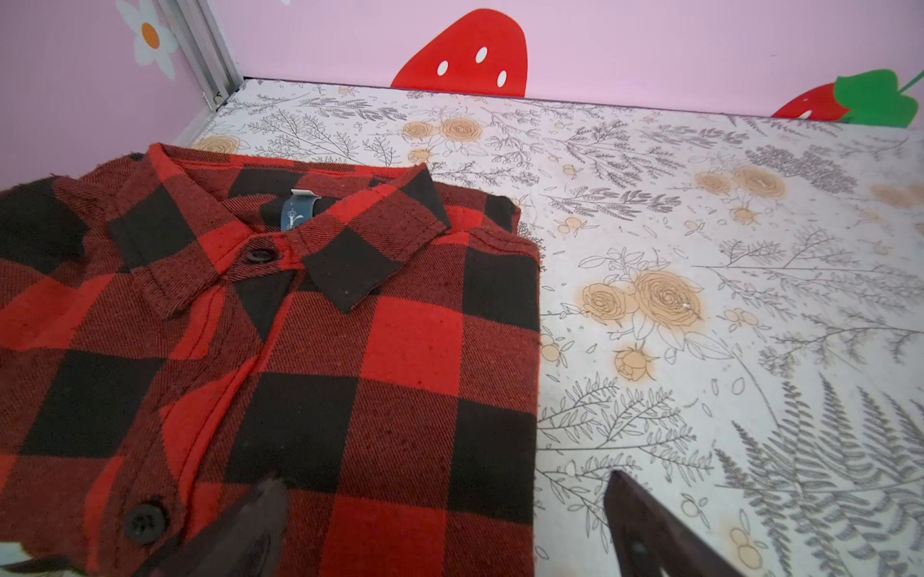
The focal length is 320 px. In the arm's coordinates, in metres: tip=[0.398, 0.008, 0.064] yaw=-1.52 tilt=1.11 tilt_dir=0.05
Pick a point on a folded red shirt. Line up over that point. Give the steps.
Folded red shirt: pixel (320, 350)
Spot straight below the gripper: (447, 498)
Offset right in the picture ~ -0.051 m
Offset up in the picture ~ 0.049 m
Picture right, in the arm's axes = (cos(yaw), sin(yaw)) = (cos(-1.52), sin(-1.52)) = (0.051, -0.999)
Picture up, in the arm's axes = (-sin(yaw), cos(yaw)) = (0.999, 0.051)
Move = offset right * picture right + offset up * picture up = -0.051 * (0.051, -0.999) + 0.049 * (0.999, 0.051) = (0.046, 0.053) m
Goal = tip + move = (0.398, 0.008) + (0.046, 0.053) = (0.444, 0.061) m
Length of the move = sqrt(0.046**2 + 0.053**2) = 0.070 m
Lined up to begin with (within 0.02 m)? 0.070 >= 0.02, so no
